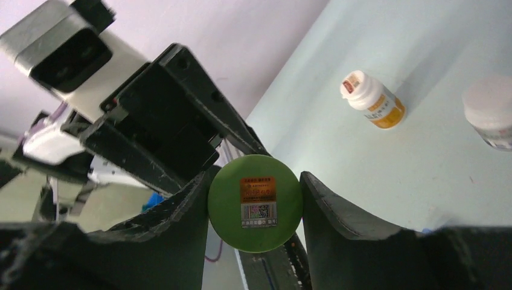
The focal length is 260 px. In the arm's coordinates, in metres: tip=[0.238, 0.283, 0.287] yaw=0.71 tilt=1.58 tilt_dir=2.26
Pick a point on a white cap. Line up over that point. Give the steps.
White cap: pixel (488, 96)
Spot straight below the gripper: (444, 264)
Error right in the picture ~ 0.118 m
Error up in the picture ~ 0.105 m
Picture right, in the arm's axes = (cos(yaw), sin(yaw)) = (cos(0.71), sin(0.71)) = (0.758, 0.652)
Picture up, in the arm's axes = (-sin(yaw), cos(yaw)) = (-0.652, 0.758)
Move = error right * picture right + error up * picture up = 0.118 * (0.758, 0.652) + 0.105 * (-0.652, 0.758) = (0.021, 0.157) m
Target = tip + move = (0.238, 0.283) + (0.021, 0.157) = (0.259, 0.440) m
Distance to move = sqrt(0.021**2 + 0.157**2) = 0.158 m
Lined up before the move (within 0.02 m)? 0.158 >= 0.02, so no
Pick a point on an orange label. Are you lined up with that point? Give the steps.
Orange label: pixel (256, 186)
Spot straight below the gripper: (444, 264)
Error right in the picture ~ 0.010 m, ignoring height (the point only appears left of the landing spot because of the viewpoint)
Error up in the picture ~ -0.015 m, ignoring height (the point only appears above the landing spot because of the viewpoint)
Picture right, in the arm's axes = (cos(yaw), sin(yaw)) = (cos(0.71), sin(0.71)) = (0.758, 0.652)
Picture up, in the arm's axes = (-sin(yaw), cos(yaw)) = (-0.652, 0.758)
Move = error right * picture right + error up * picture up = 0.010 * (0.758, 0.652) + (-0.015) * (-0.652, 0.758) = (0.017, -0.005) m
Target = tip + move = (0.238, 0.283) + (0.017, -0.005) = (0.255, 0.278) m
Distance to move = sqrt(0.017**2 + (-0.005)**2) = 0.018 m
Lined up (within 0.02 m)? 0.018 < 0.02, so yes
